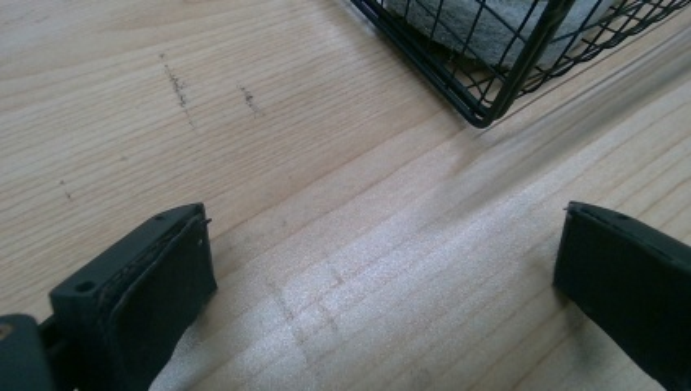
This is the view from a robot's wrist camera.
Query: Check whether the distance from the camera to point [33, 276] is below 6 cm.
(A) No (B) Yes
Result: A
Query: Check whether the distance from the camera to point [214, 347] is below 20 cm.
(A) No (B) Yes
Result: B
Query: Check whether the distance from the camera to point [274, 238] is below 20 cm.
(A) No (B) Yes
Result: B
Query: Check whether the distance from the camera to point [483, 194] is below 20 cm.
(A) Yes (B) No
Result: A
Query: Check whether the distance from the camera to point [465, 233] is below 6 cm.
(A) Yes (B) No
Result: B
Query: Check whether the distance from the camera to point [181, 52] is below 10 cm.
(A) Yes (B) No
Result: B
